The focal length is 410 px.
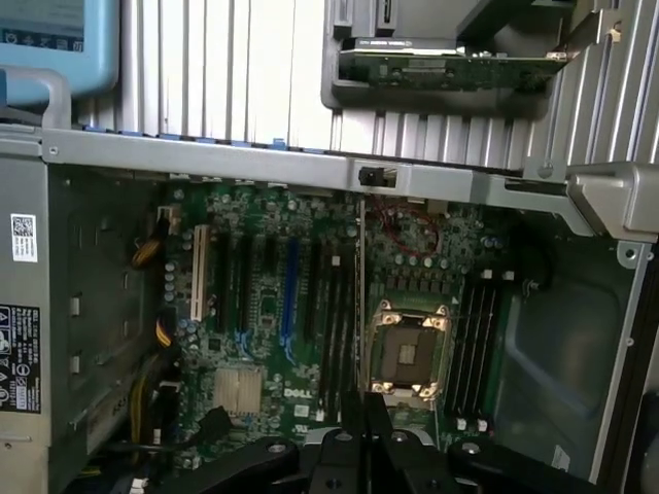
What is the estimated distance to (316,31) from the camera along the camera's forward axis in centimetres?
35.7

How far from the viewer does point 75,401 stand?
25.9 cm

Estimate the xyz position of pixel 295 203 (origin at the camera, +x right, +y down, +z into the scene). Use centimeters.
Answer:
(-3.0, -4.4, 36.4)

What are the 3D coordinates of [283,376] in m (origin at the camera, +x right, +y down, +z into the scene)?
(-0.043, 0.120, 0.389)

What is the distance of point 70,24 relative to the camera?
0.32m

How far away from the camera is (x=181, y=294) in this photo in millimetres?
372

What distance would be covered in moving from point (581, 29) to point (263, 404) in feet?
1.28

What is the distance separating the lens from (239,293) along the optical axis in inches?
14.66

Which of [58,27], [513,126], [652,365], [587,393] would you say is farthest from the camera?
[513,126]

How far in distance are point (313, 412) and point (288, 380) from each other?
0.04 m

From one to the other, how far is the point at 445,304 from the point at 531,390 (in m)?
0.10

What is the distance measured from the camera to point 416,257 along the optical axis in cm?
37.1

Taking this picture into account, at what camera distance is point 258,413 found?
392 millimetres

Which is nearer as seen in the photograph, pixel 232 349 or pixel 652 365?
pixel 652 365

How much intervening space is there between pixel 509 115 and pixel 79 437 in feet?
1.41

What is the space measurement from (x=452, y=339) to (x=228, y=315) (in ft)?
0.70

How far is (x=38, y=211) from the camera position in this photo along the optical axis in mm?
214

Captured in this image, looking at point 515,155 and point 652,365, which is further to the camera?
point 515,155

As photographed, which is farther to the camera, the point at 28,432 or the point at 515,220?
the point at 515,220

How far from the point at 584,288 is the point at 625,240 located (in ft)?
0.23

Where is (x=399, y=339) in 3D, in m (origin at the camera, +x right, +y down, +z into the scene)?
(0.067, 0.083, 0.384)

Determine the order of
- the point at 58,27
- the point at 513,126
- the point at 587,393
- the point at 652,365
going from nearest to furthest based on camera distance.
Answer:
1. the point at 652,365
2. the point at 587,393
3. the point at 58,27
4. the point at 513,126

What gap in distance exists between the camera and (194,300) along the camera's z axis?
14.19 inches
